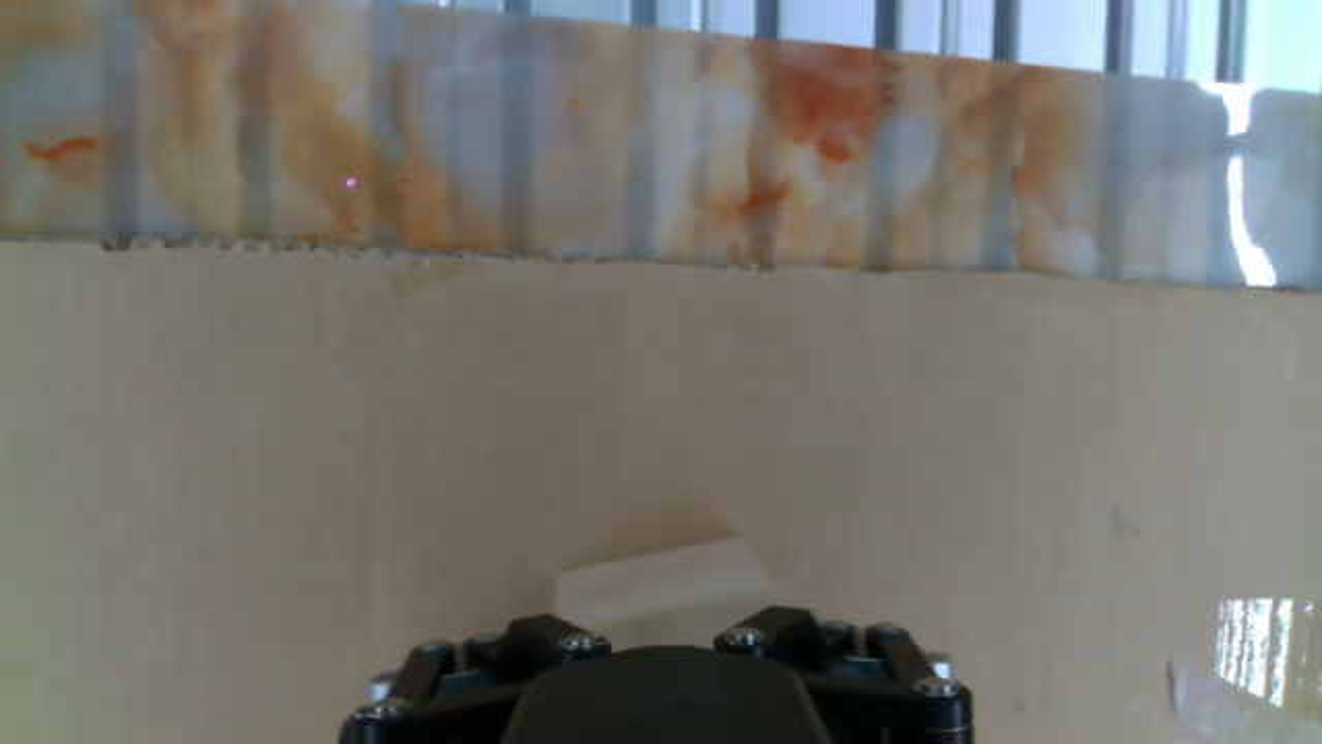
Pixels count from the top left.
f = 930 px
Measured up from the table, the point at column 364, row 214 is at 0.0 centimeters.
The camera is 30.3 centimeters above the table.
